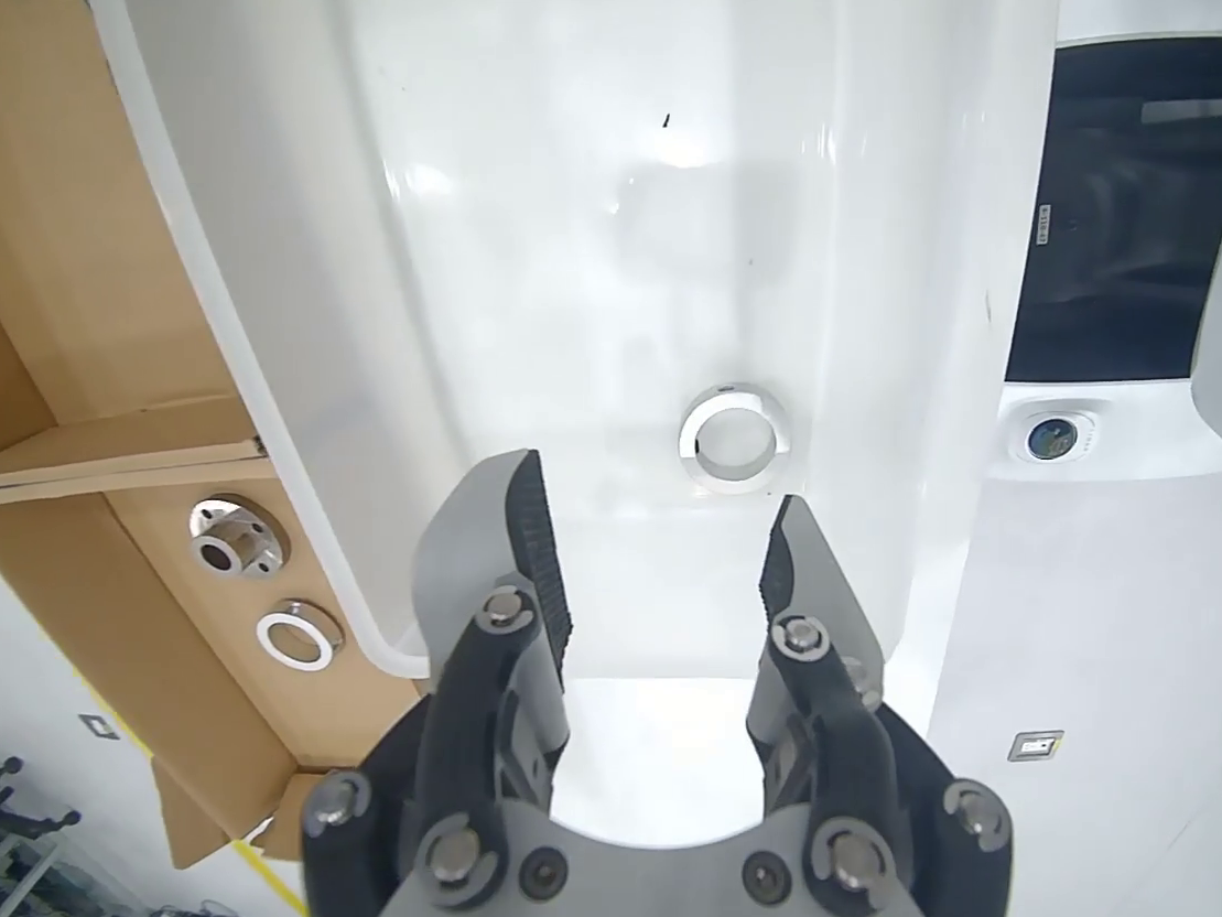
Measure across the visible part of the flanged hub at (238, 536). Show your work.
Physical size ≈ 4.1 cm
Opposite edges: (235, 576), (242, 503)
Apparent size = √((242 - 235)² + (576 - 503)²) = 73 px
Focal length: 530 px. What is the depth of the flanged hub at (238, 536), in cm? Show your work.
Depth = focal length · physical size / apparent size = 530 · 4.1 / 73 = 29.8 cm
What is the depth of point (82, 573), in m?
0.29
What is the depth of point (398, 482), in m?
0.26
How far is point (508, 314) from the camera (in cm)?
22.6
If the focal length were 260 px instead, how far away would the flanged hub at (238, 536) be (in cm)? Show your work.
Depth = focal length · physical size / apparent size = 260 · 4.1 / 73 = 14.6 cm
